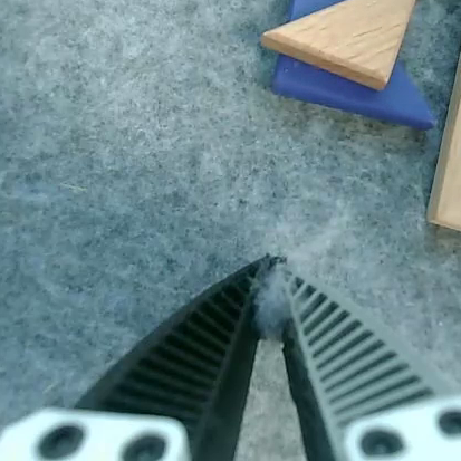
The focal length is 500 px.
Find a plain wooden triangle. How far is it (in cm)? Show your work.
Position in the image: (352, 39)
Endpoints: (341, 3), (374, 88)
Span in pixels = √((374 − 341)² + (88 − 3)²) = 91 px
True span ≈ 2.4 cm
Depth = focal length × true span / span in pixels = 500 × 2.4 / 91 = 13.2 cm
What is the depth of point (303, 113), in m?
0.146
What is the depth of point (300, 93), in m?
0.138
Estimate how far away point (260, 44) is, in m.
0.147
